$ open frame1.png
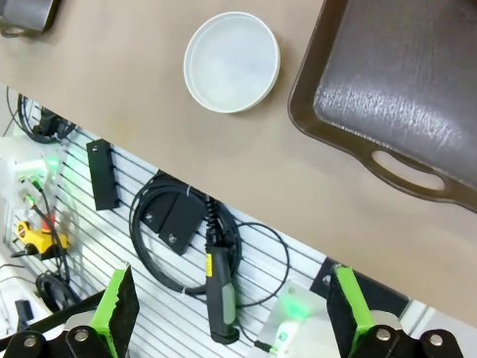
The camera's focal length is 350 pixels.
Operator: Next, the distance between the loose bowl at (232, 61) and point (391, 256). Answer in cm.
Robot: 28.9
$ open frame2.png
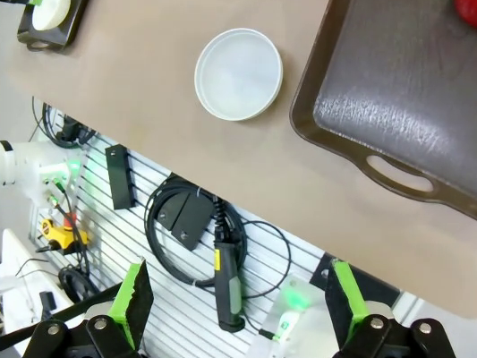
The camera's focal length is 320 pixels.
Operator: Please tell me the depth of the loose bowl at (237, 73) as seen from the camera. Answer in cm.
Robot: 41.2
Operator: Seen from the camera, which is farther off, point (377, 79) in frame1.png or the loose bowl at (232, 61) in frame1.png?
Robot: loose bowl at (232, 61) in frame1.png
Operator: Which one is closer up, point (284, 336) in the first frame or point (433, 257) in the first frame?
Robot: point (433, 257) in the first frame
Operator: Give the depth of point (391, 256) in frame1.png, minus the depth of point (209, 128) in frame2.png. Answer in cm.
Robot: -8.3
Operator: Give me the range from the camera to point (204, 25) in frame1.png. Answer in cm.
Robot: 37.5
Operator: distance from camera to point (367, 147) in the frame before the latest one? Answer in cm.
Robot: 35.3
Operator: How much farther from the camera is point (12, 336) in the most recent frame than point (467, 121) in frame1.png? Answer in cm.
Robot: 6.5
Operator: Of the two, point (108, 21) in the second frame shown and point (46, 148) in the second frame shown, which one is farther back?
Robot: point (46, 148) in the second frame shown
